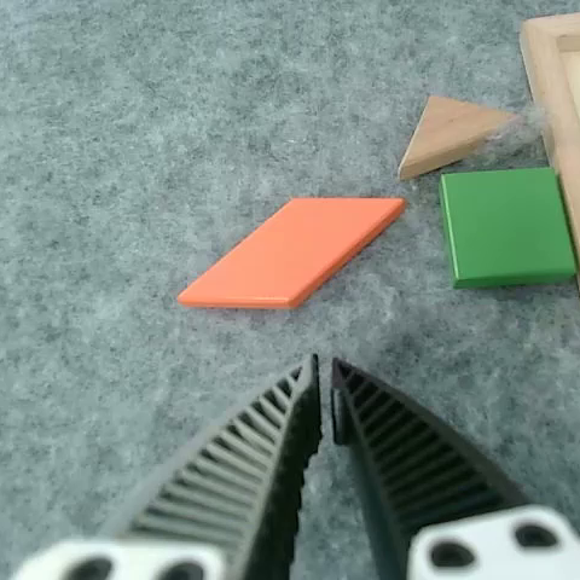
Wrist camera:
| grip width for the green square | 34 mm |
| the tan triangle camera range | 173 mm |
